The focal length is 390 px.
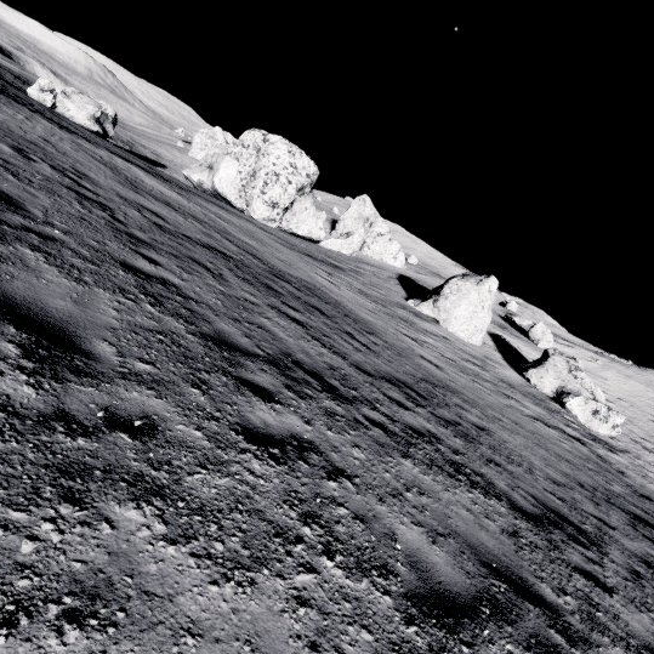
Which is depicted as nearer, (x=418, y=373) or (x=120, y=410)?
(x=120, y=410)

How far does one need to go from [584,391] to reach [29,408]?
25631 mm

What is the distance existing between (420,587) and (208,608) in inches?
80.9

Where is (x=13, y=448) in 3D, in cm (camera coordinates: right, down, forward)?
(-193, 74, 250)

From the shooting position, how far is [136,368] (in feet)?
13.2

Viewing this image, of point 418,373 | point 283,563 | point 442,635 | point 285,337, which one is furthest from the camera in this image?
point 418,373

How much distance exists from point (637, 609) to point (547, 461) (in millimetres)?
5887

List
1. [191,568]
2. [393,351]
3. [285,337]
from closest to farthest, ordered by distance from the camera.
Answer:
[191,568], [285,337], [393,351]

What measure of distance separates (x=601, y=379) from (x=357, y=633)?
41.8 meters

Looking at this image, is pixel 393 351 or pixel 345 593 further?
pixel 393 351

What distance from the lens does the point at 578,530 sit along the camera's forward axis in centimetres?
764

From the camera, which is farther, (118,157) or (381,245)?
(381,245)

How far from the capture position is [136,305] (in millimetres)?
5371

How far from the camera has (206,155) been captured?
126ft

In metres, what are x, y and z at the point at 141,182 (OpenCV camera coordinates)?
(-7.73, -6.07, 16.12)

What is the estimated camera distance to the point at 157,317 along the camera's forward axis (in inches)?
212

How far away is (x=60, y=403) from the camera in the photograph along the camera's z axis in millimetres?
3017

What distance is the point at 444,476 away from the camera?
6222 millimetres

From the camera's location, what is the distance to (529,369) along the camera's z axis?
23.9 meters

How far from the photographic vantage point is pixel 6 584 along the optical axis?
1.90 meters

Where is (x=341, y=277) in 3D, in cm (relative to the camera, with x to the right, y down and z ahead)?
(99, -329, 2509)

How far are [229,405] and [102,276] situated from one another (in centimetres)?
293

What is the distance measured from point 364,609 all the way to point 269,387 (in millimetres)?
2946
